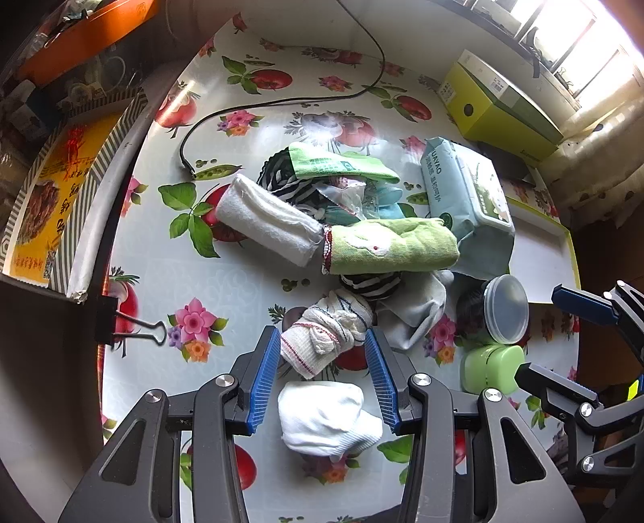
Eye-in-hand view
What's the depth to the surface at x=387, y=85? ~34.8 cm
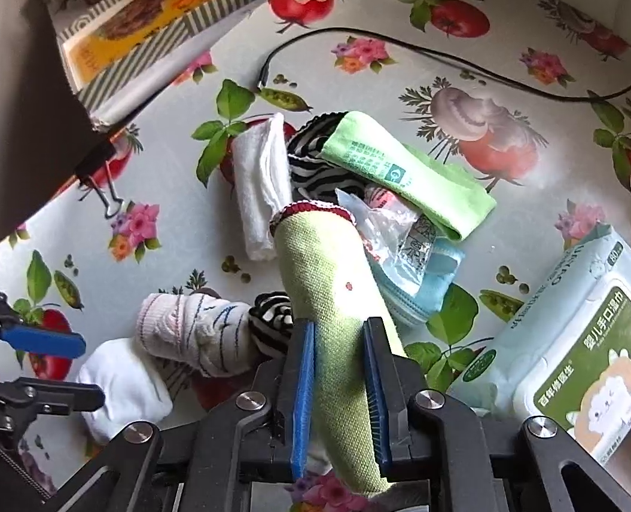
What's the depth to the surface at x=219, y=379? ~22.8 cm
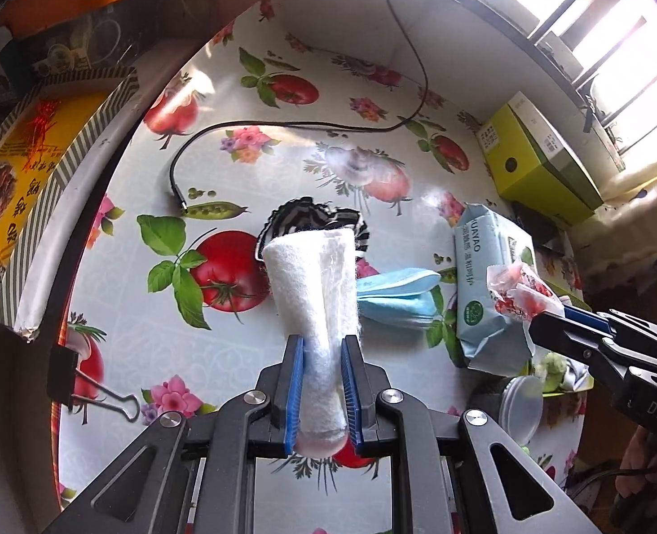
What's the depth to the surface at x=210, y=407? ~16.9 cm
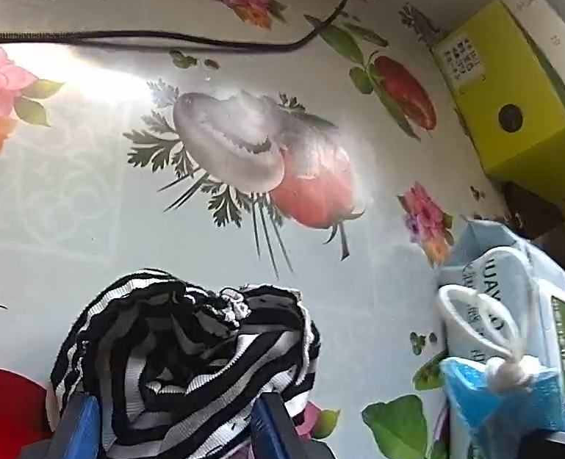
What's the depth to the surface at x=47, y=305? ~12.6 cm
